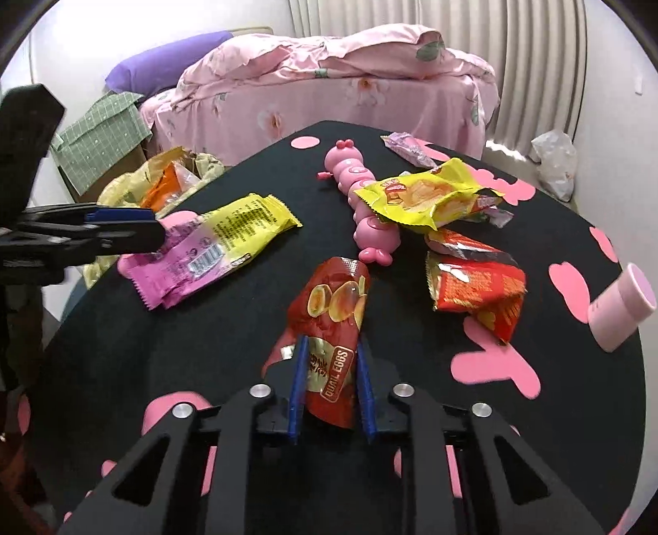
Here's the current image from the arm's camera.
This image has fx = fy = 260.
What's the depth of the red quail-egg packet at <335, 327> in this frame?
approx. 0.113 m
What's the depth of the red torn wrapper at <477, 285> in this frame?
approx. 0.133 m
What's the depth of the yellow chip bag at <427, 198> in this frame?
approx. 0.176 m
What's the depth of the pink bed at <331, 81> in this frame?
approx. 0.475 m
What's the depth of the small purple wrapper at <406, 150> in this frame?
approx. 0.277 m
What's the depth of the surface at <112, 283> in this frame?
approx. 0.164 m
